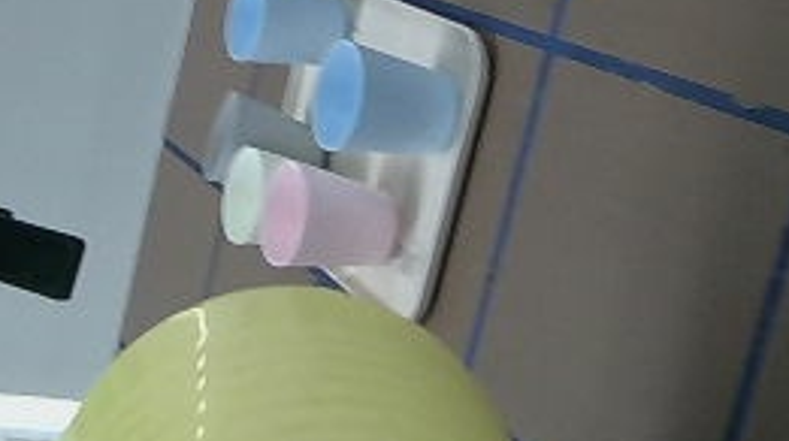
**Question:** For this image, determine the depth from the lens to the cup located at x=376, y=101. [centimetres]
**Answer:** 94cm

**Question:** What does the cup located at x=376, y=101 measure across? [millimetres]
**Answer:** 66mm

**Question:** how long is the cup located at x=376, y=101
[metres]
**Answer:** 0.10m

